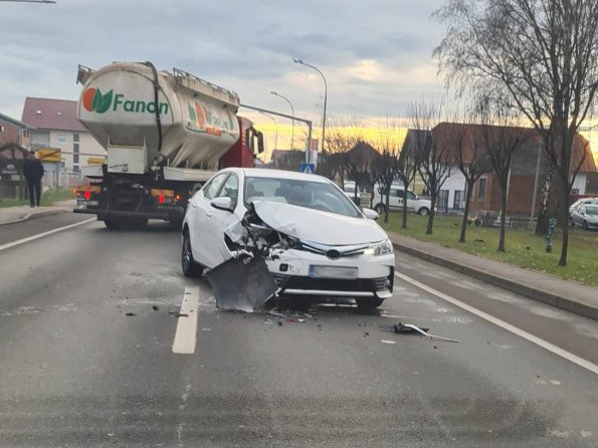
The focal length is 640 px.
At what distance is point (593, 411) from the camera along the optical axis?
15.5ft

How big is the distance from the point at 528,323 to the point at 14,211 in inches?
694

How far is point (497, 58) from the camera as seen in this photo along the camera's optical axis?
983 inches

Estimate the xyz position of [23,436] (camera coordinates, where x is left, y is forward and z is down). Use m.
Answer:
(1.58, 3.53, 1.22)

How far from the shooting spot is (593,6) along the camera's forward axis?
21.3 metres

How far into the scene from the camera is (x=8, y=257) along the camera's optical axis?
1046 centimetres

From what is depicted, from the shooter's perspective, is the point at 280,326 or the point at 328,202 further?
the point at 328,202

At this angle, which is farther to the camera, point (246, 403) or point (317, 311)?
point (317, 311)

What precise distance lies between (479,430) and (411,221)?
1034 inches

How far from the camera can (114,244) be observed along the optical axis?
520 inches

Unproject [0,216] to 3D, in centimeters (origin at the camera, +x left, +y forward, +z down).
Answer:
(892, 1840, -23)

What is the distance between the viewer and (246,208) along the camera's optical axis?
306 inches

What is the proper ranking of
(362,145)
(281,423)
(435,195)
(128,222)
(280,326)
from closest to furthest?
(281,423) < (280,326) < (128,222) < (435,195) < (362,145)

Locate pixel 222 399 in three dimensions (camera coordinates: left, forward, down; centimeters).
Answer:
(53, 433, 120)

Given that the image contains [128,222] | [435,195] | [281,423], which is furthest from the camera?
[435,195]

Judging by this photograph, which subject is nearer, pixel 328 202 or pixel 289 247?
pixel 289 247

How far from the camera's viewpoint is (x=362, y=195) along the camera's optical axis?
44314mm

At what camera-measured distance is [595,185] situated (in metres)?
56.7

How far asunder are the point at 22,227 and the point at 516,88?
18.6 meters

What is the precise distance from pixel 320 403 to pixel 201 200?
18.2 ft

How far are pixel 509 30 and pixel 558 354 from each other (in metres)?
20.4

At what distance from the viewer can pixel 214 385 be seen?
4602 millimetres

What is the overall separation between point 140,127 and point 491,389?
1168 cm
